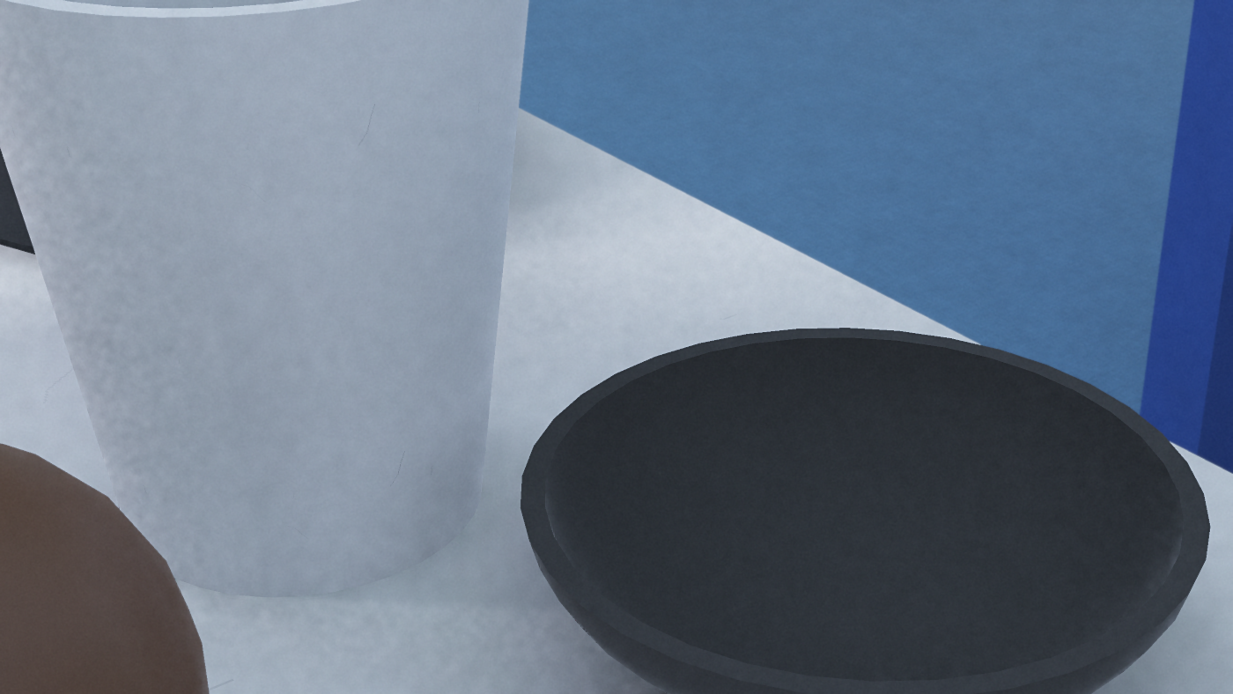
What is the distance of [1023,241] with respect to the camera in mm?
1969

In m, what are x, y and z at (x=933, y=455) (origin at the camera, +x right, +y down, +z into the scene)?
(0.044, 0.015, 0.266)

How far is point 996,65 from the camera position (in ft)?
7.978

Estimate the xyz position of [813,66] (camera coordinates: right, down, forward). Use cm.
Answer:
(25.1, -35.7, 243.9)

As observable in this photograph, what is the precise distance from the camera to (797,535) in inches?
10.07

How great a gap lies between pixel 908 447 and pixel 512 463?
0.190 feet

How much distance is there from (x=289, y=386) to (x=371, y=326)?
1.2cm

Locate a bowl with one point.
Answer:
(862, 519)

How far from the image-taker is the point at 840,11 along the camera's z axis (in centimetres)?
263.3

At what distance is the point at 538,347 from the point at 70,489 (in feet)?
0.447

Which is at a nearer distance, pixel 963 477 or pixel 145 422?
pixel 145 422

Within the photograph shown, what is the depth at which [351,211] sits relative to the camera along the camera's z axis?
22.2 cm

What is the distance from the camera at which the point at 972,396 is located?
265 millimetres

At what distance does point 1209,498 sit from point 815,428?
5.7 centimetres

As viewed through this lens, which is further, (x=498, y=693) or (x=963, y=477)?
(x=963, y=477)

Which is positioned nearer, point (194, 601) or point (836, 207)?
point (194, 601)

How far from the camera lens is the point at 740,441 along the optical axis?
0.267 meters

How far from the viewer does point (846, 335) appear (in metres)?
0.270
